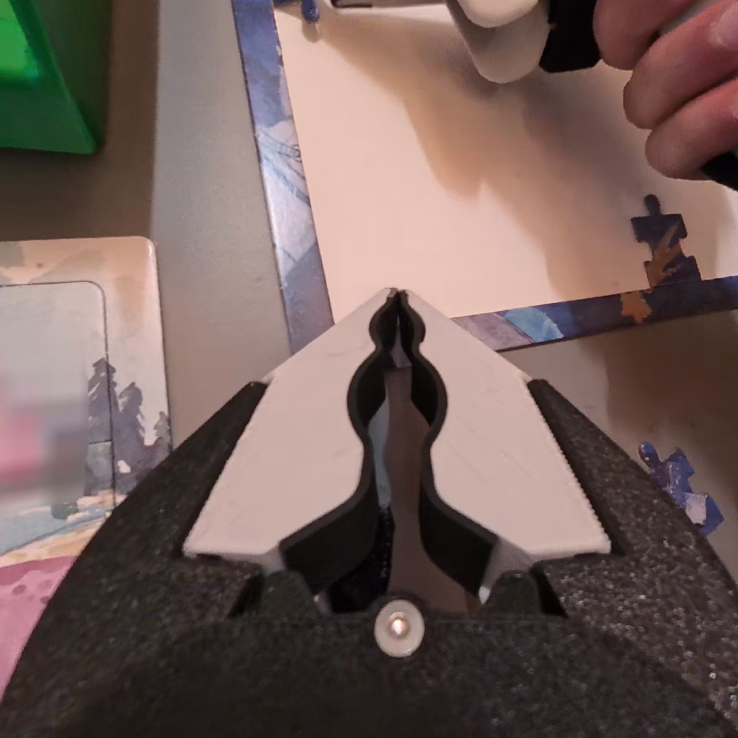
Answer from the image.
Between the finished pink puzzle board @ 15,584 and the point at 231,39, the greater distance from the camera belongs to the point at 231,39.
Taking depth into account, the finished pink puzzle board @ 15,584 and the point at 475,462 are 12.1 cm apart.
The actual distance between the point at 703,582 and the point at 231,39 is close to 20.1 cm.
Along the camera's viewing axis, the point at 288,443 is 8.3 cm out.
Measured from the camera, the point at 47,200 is 13.9 cm away.
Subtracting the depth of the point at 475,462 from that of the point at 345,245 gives 7.7 cm.
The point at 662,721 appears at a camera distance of 4.5 cm.
